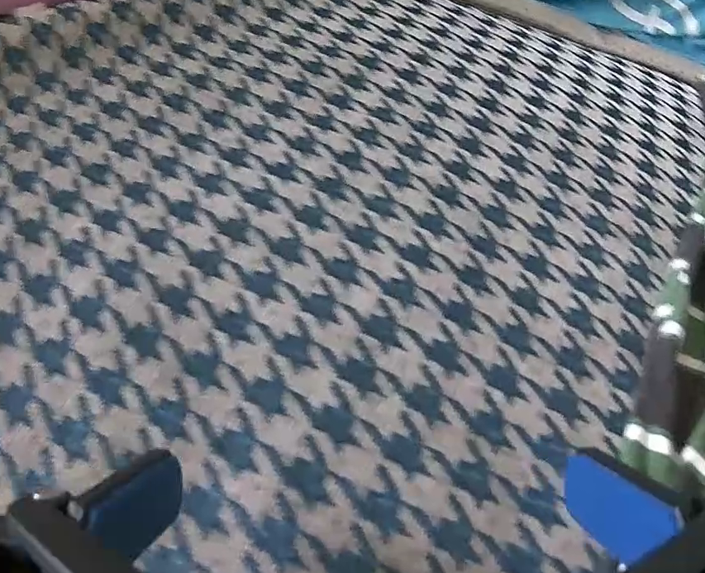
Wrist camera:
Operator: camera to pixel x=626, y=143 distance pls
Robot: 333 mm
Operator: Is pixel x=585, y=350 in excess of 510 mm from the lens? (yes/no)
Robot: no
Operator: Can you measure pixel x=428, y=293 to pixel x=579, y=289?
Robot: 70 mm
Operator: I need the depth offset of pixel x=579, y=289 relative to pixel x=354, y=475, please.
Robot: 70 mm
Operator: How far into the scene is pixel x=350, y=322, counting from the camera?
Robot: 226 mm
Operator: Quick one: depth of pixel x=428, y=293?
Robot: 243 mm
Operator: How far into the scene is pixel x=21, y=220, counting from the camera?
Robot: 231 mm
